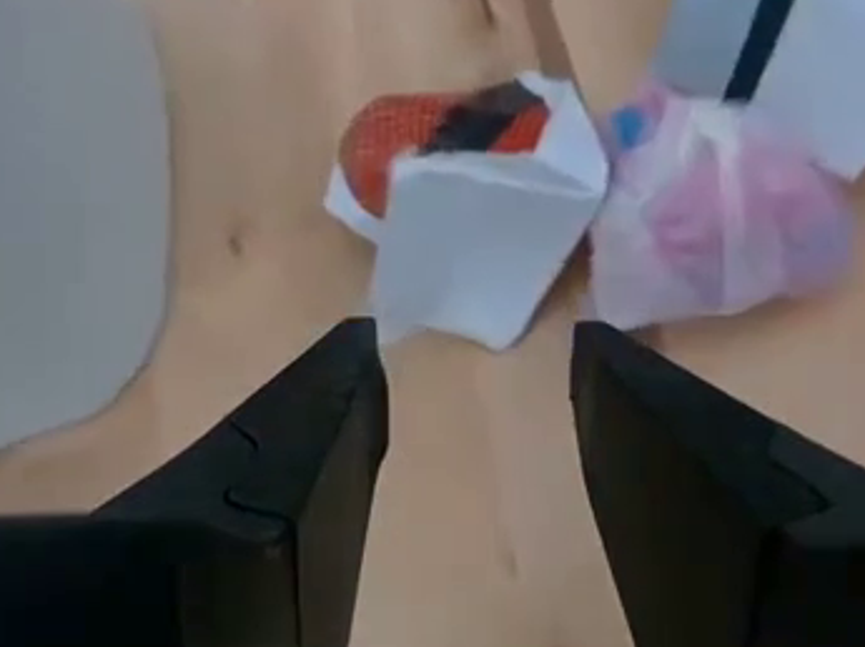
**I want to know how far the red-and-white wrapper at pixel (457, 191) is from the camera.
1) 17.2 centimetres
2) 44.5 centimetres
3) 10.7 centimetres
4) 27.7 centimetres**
1) 17.2 centimetres

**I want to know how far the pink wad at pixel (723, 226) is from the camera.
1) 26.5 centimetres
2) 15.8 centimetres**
2) 15.8 centimetres

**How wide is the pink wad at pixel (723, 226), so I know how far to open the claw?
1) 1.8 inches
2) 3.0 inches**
1) 1.8 inches

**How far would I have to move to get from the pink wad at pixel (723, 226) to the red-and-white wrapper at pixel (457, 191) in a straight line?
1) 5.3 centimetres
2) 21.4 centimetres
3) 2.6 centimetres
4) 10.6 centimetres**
1) 5.3 centimetres

